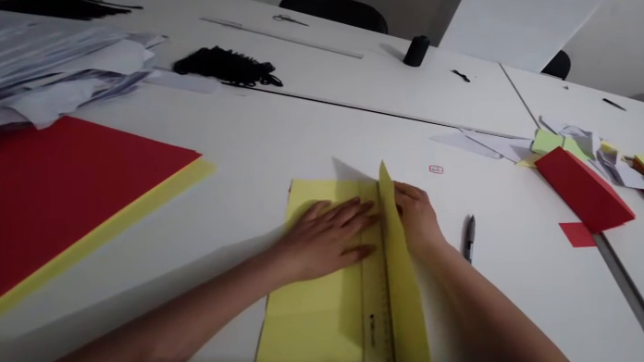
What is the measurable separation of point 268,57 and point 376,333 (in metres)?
0.69

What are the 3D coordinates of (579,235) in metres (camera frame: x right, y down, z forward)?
(0.441, 0.138, 0.428)

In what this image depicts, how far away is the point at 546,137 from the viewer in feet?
1.97

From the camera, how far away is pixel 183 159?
493mm

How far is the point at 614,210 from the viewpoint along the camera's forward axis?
0.42m

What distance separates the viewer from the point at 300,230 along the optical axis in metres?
0.40

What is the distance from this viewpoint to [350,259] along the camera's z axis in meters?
0.38

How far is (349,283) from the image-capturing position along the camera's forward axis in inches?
15.13

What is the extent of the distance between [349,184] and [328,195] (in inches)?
1.64

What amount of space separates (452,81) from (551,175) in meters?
0.47

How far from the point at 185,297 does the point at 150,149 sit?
27.5 cm

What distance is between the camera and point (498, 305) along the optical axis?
0.29 meters

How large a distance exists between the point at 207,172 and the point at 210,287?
0.656 ft

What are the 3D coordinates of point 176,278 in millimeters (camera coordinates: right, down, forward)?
(-123, 114, 358)

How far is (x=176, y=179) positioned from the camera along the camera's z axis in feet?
1.50

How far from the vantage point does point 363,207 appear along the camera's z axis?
0.44 m

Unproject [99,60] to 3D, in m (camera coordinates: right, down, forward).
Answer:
(-0.278, -0.215, 0.470)
